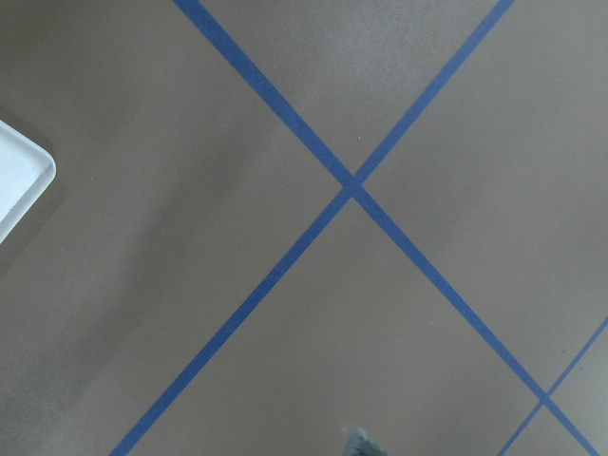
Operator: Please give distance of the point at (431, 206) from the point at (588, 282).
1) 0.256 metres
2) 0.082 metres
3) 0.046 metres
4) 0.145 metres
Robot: 1) 0.256 metres
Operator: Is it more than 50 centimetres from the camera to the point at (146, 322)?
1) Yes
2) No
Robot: 2) No
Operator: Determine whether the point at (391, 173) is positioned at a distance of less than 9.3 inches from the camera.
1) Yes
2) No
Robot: 2) No
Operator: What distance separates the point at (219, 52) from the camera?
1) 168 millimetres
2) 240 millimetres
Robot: 2) 240 millimetres
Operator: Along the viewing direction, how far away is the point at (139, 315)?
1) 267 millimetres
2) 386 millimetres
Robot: 1) 267 millimetres
